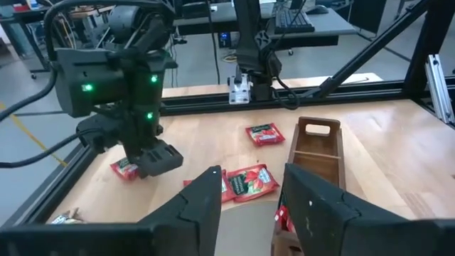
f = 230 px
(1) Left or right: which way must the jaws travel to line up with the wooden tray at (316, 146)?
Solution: Right, I think.
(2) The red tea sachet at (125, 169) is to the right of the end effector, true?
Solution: no
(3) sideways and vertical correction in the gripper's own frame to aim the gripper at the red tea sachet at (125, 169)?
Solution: It's 207 millimeters left and 162 millimeters down.
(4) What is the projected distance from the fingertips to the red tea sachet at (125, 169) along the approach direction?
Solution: Approximately 283 millimeters.
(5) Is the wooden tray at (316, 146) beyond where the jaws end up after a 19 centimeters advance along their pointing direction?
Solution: yes
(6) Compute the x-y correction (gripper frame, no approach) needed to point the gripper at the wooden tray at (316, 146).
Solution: Move 150 millimeters right and 119 millimeters down.
